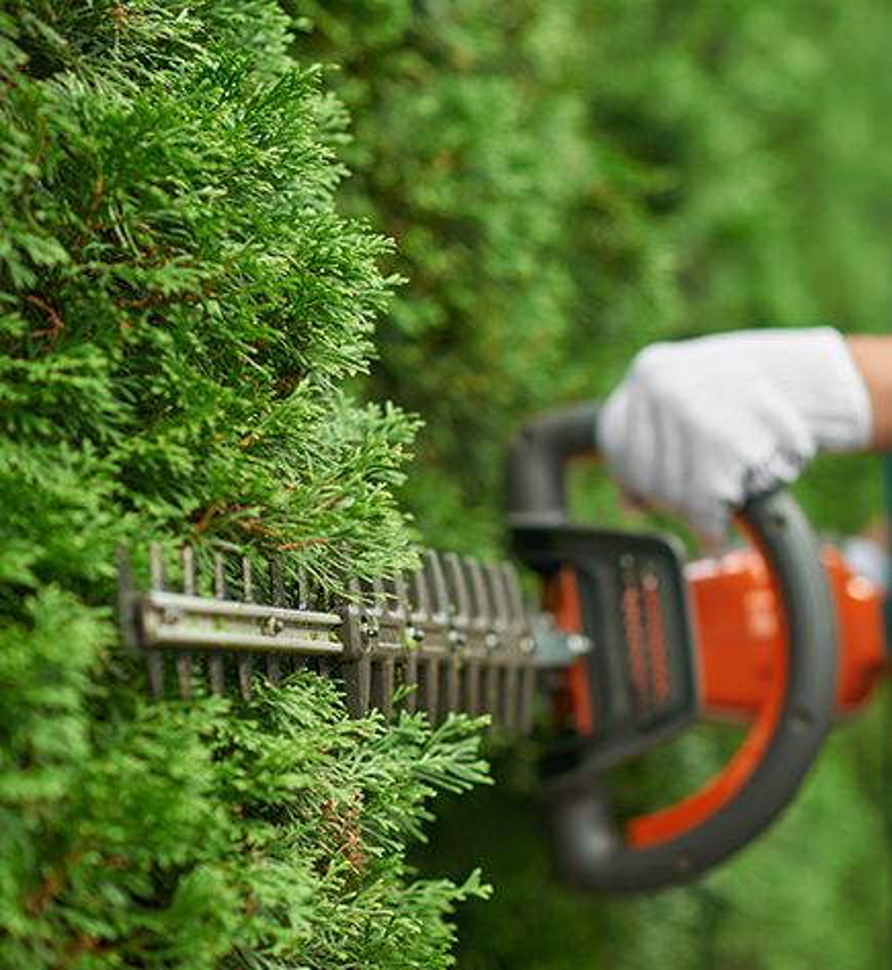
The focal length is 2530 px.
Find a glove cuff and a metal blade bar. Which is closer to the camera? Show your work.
Glove cuff: pixel (821, 386), depth ≈ 134.5 cm
Metal blade bar: pixel (349, 638), depth ≈ 98.3 cm
Depths: 98.3 < 134.5
Closer to the camera: metal blade bar
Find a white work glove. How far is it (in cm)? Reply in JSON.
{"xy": [731, 419], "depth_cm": 132.4}
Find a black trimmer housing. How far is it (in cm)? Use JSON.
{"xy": [665, 667], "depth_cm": 137.2}
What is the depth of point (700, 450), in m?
1.33
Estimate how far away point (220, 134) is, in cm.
93.2
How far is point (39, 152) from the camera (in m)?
0.90
